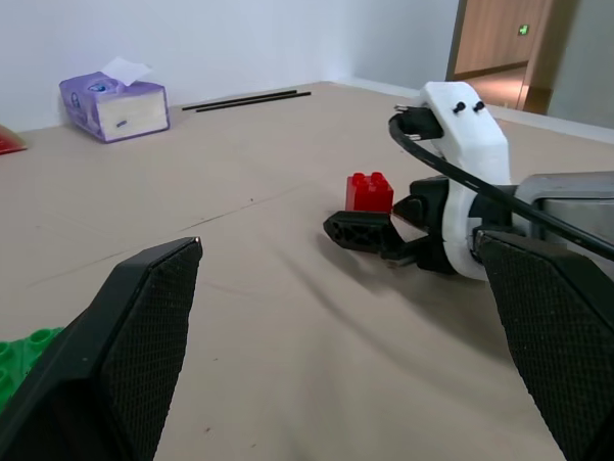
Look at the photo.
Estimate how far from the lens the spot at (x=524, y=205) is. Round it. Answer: About 18 centimetres from the camera.
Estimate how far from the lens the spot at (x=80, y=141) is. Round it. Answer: About 52 centimetres from the camera.
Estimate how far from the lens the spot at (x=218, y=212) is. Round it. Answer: About 35 centimetres from the camera.
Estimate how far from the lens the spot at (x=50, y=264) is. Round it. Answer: About 28 centimetres from the camera.
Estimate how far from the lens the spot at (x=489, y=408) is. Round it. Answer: About 19 centimetres from the camera.
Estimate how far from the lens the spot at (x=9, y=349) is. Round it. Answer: About 17 centimetres from the camera.
